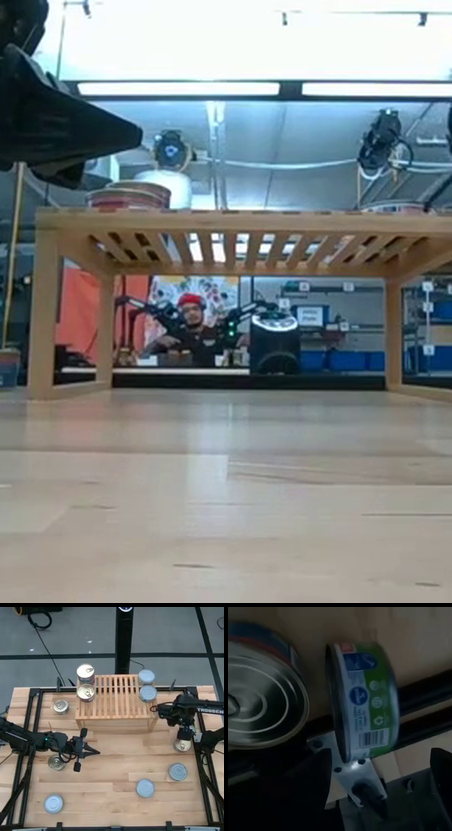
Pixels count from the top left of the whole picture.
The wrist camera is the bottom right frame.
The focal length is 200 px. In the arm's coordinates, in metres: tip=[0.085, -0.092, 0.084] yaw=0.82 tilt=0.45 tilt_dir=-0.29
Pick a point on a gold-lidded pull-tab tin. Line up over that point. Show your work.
Gold-lidded pull-tab tin: pixel (233, 694)
Spot straight below the gripper: (377, 738)
Offset right in the picture ~ -0.081 m
Offset up in the picture ~ 0.016 m
Picture right, in the arm's axes = (cos(yaw), sin(yaw)) = (cos(0.82), sin(0.82)) = (0.682, 0.731)
Picture up, in the arm's axes = (-sin(yaw), cos(yaw)) = (-0.731, 0.682)
Move = offset right * picture right + offset up * picture up = -0.081 * (0.682, 0.731) + 0.016 * (-0.731, 0.682) = (-0.067, -0.048) m
New position = tip + move = (0.085, -0.092) + (-0.067, -0.048) = (0.018, -0.140) m
Distance to move = sqrt((-0.067)**2 + (-0.048)**2) = 0.082 m
Lined up already (within 0.02 m)? 0.082 >= 0.02, so no
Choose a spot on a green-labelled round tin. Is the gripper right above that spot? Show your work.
Green-labelled round tin: pixel (361, 700)
Spot straight below the gripper: (377, 738)
Offset right in the picture ~ -0.008 m
Offset up in the picture ~ 0.021 m
Picture right, in the arm's axes = (cos(yaw), sin(yaw)) = (cos(0.82), sin(0.82)) = (0.682, 0.731)
Picture up, in the arm's axes = (-sin(yaw), cos(yaw)) = (-0.731, 0.682)
Move = offset right * picture right + offset up * picture up = -0.008 * (0.682, 0.731) + 0.021 * (-0.731, 0.682) = (-0.021, 0.008) m
New position = tip + move = (0.085, -0.092) + (-0.021, 0.008) = (0.064, -0.084) m
Distance to move = sqrt((-0.021)**2 + 0.008**2) = 0.022 m
Lined up (within 0.02 m)? 0.022 >= 0.02, so no
